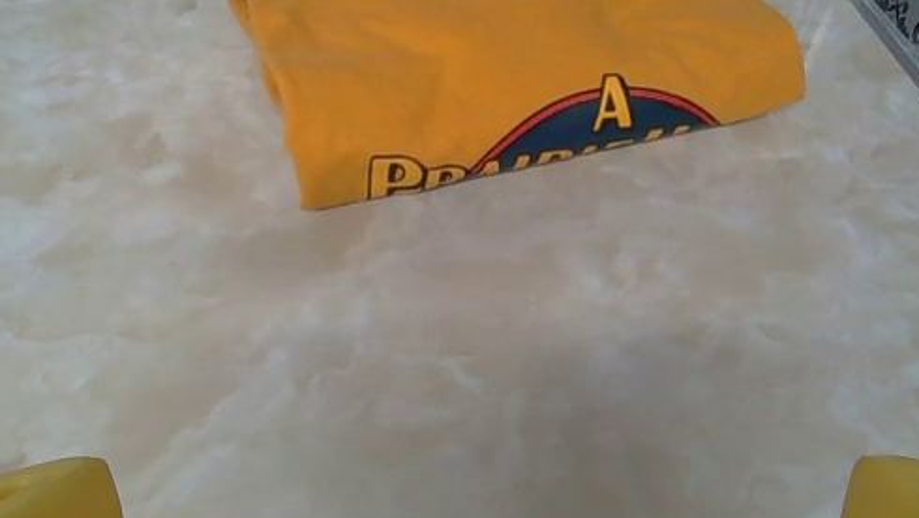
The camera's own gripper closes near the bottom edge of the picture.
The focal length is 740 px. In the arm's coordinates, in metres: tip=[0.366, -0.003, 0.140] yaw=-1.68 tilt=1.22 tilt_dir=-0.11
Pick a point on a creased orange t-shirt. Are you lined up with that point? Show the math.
Creased orange t-shirt: pixel (503, 40)
Going straight down, the gripper lands: below the image
Error right in the image ≈ 0.010 m
Error up in the image ≈ 0.222 m
Image right, in the arm's axes = (cos(yaw), sin(yaw)) = (cos(-1.68), sin(-1.68)) = (-0.109, -0.994)
Image up, in the arm's axes = (-sin(yaw), cos(yaw)) = (0.994, -0.109)
Move = error right × image right + error up × image up = 0.010 × (-0.109, -0.994) + 0.222 × (0.994, -0.109) = (0.220, -0.034) m
Goal = tip + move = (0.366, -0.003) + (0.220, -0.034) = (0.586, -0.037) m
Distance to move = √(0.220² + (-0.034)²) = 0.223 m
Lined up (within 0.02 m)? 0.223 ≥ 0.02, so no
